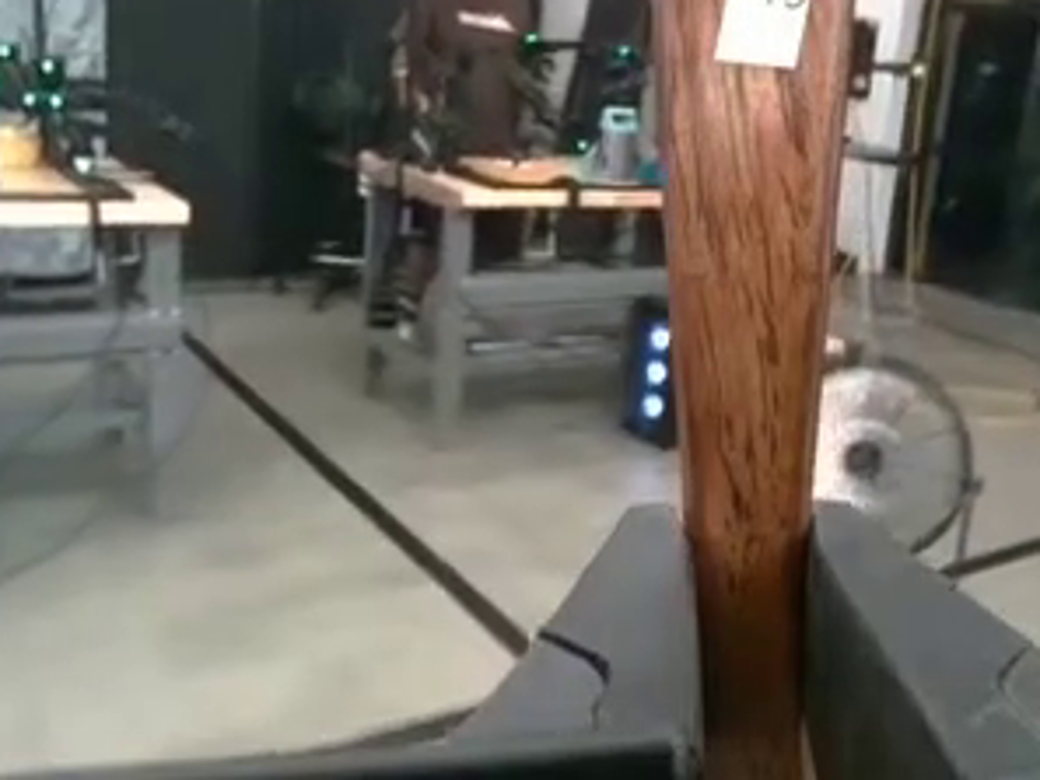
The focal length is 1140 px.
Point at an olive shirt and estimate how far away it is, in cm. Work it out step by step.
Position in the image: (470, 26)
Endpoints: (408, 54), (519, 68)
Apparent span = √((519 − 408)² + (68 − 54)²) = 112 px
Actual span ≈ 35.0 cm
Distance from the camera = focal length × actual span ÷ apparent span = 1140 × 35.0 ÷ 112 = 356.2 cm
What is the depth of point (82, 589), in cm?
251.5
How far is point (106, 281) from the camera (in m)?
2.748
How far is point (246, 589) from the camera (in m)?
2.596
